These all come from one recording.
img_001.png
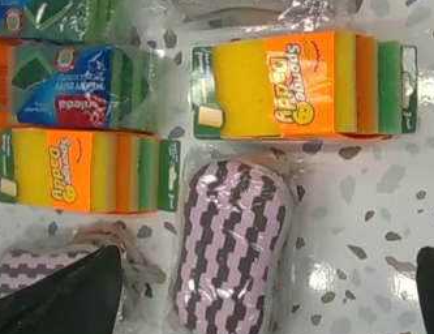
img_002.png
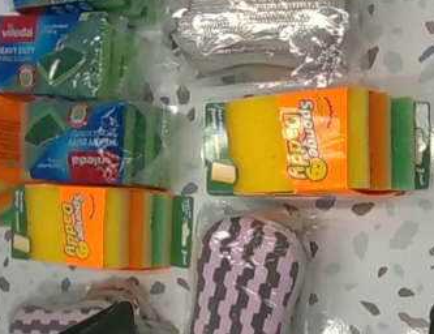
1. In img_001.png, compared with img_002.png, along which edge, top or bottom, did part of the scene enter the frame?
bottom
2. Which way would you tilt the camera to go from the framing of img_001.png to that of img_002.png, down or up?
up
